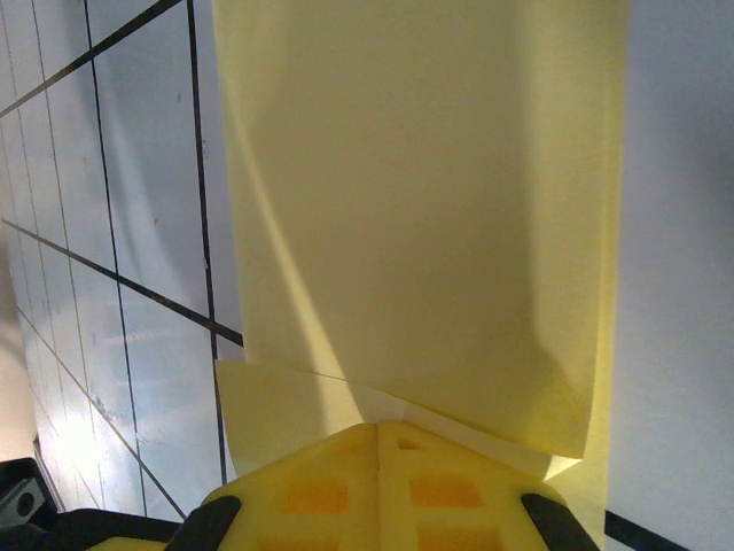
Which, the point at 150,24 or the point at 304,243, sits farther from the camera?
the point at 150,24

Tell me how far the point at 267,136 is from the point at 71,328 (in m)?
0.286

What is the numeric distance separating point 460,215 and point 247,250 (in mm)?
69

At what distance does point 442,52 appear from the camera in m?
0.071

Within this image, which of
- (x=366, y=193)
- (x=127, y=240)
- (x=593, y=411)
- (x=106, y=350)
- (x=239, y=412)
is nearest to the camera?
(x=593, y=411)

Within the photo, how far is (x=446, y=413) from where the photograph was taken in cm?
8.2

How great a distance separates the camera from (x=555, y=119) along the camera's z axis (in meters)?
0.061

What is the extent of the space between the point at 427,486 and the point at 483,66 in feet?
0.212

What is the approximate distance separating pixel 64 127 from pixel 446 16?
256 mm

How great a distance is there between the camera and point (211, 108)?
0.127 meters

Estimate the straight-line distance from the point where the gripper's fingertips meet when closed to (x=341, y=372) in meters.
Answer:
0.018

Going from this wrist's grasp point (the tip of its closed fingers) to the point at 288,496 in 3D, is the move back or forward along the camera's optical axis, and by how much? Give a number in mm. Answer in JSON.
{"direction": "back", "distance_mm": 25}

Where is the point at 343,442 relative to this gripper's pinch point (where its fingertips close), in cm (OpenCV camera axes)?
(-0.6, -0.5, -1.2)

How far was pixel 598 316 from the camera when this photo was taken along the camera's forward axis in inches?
2.39

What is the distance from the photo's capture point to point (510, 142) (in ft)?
0.214

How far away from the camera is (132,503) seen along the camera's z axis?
0.875 feet

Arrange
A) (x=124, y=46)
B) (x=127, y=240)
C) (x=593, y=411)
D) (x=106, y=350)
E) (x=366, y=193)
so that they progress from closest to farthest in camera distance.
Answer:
(x=593, y=411)
(x=366, y=193)
(x=124, y=46)
(x=127, y=240)
(x=106, y=350)

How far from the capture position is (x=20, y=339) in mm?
580

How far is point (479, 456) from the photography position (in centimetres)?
7.4

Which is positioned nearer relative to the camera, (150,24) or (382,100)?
(382,100)

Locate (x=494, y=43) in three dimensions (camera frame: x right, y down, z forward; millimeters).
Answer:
(19, -34, 65)

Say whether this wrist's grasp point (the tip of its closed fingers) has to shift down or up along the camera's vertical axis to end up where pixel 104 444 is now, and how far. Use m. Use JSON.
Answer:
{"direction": "down", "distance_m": 0.074}

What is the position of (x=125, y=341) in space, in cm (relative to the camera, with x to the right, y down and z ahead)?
(-12.1, 3.1, 22.5)

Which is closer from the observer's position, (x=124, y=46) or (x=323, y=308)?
(x=323, y=308)

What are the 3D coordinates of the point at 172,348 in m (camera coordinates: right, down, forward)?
(-0.077, 0.027, 0.179)

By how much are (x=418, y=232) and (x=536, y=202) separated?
2.2 cm

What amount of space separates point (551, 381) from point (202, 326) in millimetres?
121
